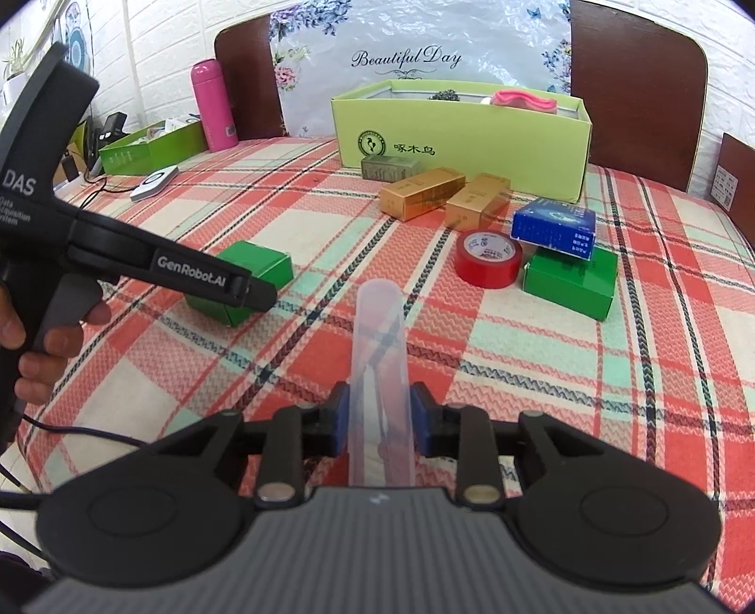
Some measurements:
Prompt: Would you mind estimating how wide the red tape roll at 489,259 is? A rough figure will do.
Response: The red tape roll at 489,259: about 4 cm.

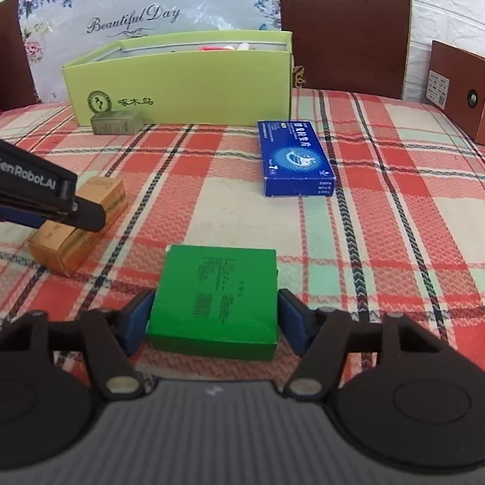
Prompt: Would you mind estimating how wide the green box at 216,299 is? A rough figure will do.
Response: The green box at 216,299: about 5 cm.

